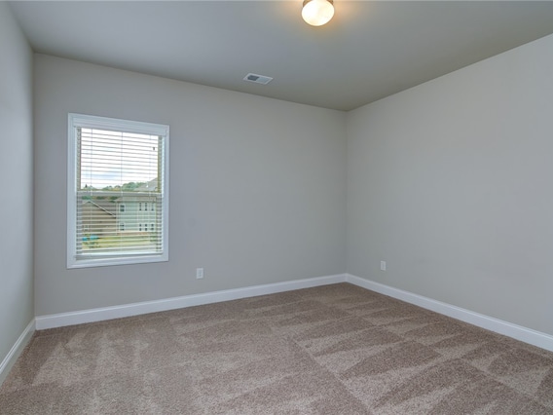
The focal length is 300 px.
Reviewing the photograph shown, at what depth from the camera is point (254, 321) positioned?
10.6 ft

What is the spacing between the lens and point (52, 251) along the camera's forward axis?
3.05 meters

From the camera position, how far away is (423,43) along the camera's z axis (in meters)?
2.72

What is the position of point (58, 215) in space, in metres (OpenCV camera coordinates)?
(-2.19, 0.08, 3.06)

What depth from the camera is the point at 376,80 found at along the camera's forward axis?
3.55m

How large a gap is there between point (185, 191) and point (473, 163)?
322 centimetres

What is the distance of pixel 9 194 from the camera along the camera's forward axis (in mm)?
2286

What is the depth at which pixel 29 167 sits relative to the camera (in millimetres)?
2818

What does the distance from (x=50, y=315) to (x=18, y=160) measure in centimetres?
157

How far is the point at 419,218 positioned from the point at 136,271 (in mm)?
3414

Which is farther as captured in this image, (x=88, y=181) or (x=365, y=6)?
(x=88, y=181)

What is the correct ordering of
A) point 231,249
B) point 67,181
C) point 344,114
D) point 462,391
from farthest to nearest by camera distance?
1. point 344,114
2. point 231,249
3. point 67,181
4. point 462,391

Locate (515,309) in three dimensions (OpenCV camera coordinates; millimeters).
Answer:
(2243, 954, 2807)

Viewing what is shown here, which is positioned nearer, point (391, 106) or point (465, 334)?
point (465, 334)

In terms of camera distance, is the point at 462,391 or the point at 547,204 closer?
the point at 462,391

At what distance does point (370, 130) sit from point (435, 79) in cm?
110

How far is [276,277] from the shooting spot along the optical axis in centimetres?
429

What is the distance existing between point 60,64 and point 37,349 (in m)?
2.69

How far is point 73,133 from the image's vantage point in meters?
3.11

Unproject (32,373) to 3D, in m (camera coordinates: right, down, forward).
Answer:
(-1.80, 1.22, 2.24)

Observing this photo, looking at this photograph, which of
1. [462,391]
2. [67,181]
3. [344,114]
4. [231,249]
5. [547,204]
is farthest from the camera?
[344,114]

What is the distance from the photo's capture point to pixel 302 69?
3.28 m

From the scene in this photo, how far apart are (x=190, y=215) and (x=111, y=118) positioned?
1.35 meters
